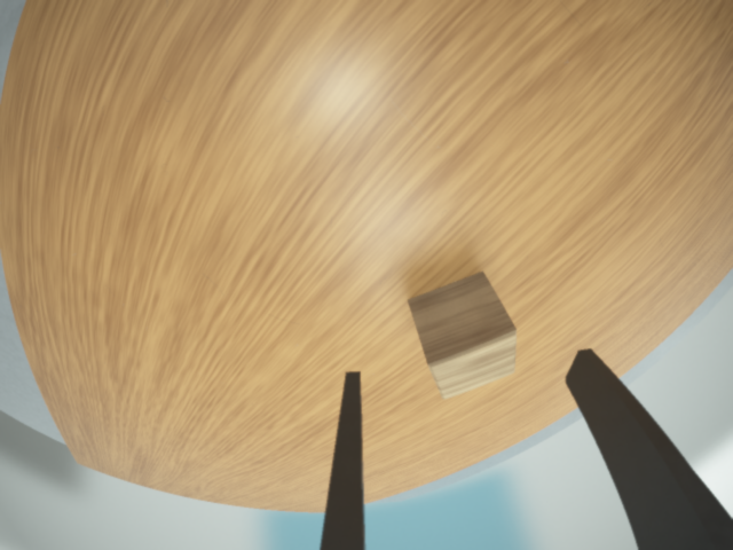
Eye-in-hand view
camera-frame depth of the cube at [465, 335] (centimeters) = 13.9
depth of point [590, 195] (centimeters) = 13.8
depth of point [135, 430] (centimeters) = 25.6
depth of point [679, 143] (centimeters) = 11.7
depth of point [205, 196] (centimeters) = 11.4
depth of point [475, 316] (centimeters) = 14.4
